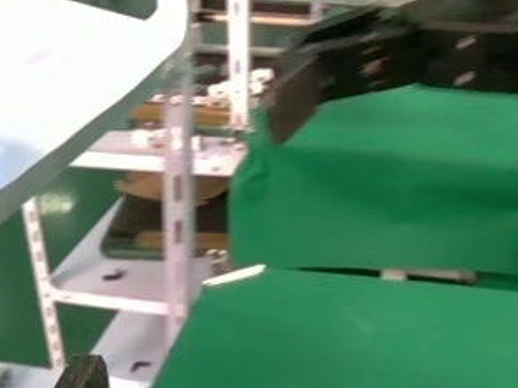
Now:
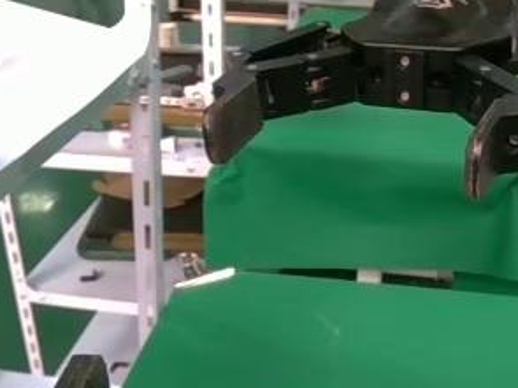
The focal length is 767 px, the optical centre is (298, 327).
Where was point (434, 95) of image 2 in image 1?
[495, 77]
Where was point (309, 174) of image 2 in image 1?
[336, 173]
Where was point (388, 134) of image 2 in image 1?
[416, 131]
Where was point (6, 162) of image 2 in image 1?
[44, 153]
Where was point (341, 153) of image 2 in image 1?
[368, 151]
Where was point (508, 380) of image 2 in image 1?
out of view
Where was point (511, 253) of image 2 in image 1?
out of view
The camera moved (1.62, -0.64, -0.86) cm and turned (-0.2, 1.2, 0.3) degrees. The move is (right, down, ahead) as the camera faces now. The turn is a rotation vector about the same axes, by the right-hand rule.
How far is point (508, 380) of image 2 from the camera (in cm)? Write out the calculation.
In image 1: out of view, so can't triangulate
Estimated depth: about 75.7 cm
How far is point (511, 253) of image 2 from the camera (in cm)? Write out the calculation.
In image 1: out of view, so can't triangulate
Estimated depth: about 136.8 cm
